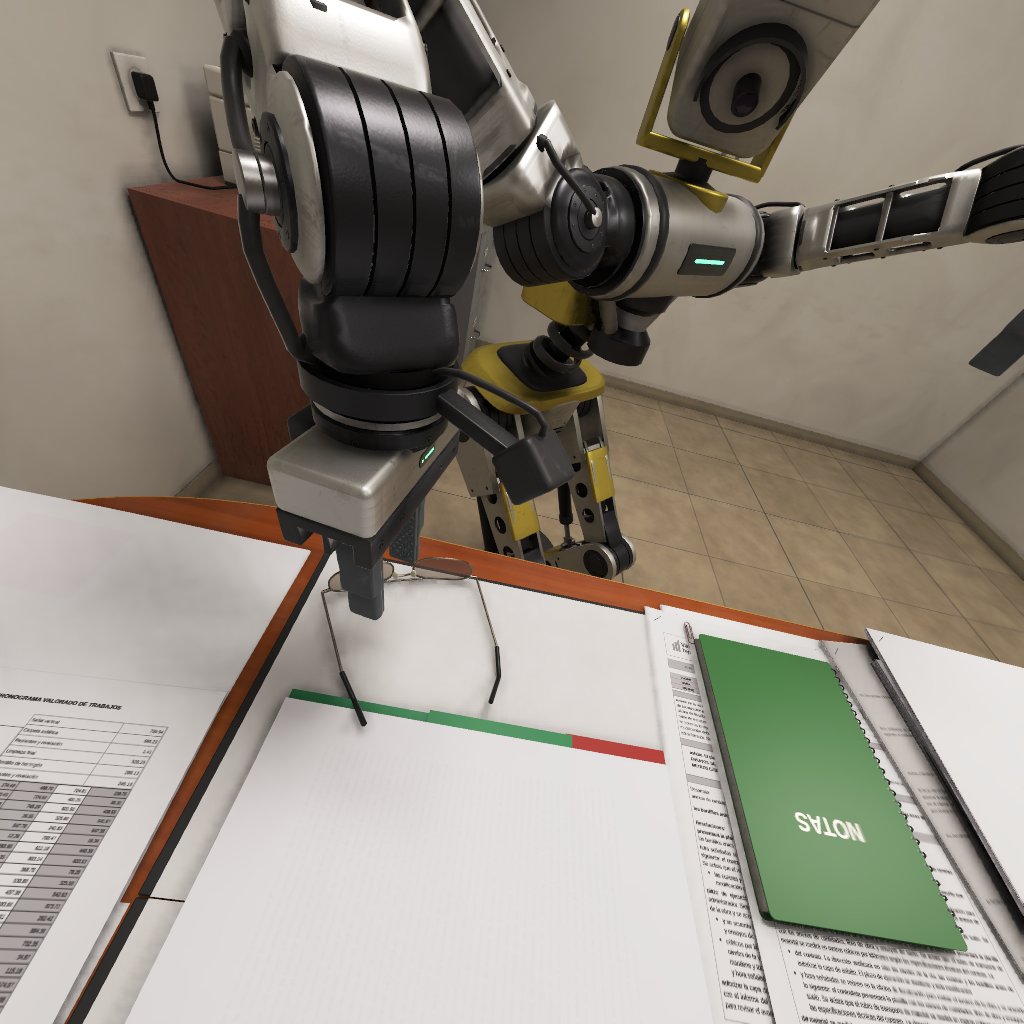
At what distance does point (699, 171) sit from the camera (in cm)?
47.6

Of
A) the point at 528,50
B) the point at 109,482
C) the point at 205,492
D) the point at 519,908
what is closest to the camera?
the point at 519,908

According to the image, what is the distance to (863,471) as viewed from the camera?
8.580 feet

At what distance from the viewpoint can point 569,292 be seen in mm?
581

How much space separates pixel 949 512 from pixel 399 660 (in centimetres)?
348.4

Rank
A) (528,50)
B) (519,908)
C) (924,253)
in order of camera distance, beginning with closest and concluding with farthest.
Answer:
(519,908) < (528,50) < (924,253)

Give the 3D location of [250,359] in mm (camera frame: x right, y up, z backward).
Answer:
(-703, 410, -1102)

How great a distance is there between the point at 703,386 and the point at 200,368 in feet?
8.38

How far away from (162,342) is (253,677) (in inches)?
45.86

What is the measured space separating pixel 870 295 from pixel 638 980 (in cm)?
299.5

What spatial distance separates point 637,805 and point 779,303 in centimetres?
271.5

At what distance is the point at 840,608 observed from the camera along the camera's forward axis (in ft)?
5.41

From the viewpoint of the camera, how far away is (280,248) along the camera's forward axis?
2.988ft

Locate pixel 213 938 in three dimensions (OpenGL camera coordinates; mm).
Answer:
(-154, -220, -212)

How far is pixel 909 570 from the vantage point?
6.400 ft

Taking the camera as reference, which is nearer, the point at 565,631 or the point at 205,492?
the point at 565,631

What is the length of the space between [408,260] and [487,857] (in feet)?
1.08

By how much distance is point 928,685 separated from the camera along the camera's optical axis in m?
0.44

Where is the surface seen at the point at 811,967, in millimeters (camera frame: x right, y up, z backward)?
(194, -295, -265)

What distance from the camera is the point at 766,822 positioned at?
1.014 ft

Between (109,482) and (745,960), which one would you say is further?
(109,482)

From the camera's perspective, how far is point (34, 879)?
8.64 inches
